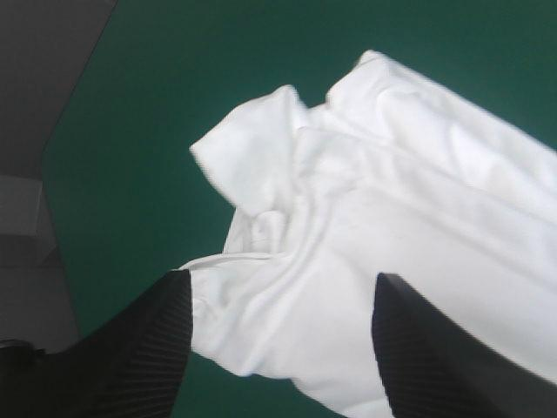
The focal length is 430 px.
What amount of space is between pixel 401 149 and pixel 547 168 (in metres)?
0.073

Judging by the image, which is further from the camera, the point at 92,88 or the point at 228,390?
the point at 92,88

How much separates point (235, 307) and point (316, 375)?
7.8 cm

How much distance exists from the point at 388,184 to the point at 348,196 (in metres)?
0.028

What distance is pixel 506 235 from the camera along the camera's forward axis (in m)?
0.204

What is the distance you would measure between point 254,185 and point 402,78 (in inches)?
5.08

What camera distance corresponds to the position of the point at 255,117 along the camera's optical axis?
0.323 meters

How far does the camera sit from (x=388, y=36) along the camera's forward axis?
266 millimetres

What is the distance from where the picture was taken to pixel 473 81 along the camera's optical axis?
8.87 inches

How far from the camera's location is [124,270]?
0.494 metres

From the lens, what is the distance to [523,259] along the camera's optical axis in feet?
0.651

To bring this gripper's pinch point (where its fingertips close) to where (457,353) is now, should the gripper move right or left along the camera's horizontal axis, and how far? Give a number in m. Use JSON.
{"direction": "right", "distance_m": 0.032}

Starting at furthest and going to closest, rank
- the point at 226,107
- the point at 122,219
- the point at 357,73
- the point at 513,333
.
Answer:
1. the point at 122,219
2. the point at 226,107
3. the point at 357,73
4. the point at 513,333

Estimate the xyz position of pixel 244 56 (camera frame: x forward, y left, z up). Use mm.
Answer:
(356, 28, 110)

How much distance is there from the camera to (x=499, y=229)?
207 mm

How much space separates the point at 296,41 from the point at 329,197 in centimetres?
12.4

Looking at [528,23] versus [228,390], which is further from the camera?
[228,390]

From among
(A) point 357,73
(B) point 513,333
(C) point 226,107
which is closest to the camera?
(B) point 513,333

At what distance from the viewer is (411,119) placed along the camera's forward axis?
9.61 inches

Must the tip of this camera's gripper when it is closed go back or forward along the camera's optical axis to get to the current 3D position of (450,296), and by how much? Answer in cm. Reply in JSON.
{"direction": "forward", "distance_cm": 9.6}

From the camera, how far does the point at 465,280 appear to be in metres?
0.215

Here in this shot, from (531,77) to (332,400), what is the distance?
8.05 inches

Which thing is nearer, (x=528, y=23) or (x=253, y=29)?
(x=528, y=23)

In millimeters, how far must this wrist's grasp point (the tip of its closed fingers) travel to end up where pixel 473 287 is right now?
131

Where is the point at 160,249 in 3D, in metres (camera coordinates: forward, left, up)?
(0.437, 0.119, -0.062)

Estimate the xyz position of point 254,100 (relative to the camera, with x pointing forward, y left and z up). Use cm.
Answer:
(32.9, 1.8, 6.8)

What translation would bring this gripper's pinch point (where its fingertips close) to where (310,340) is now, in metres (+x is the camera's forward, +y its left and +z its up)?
(0.147, -0.019, -0.062)
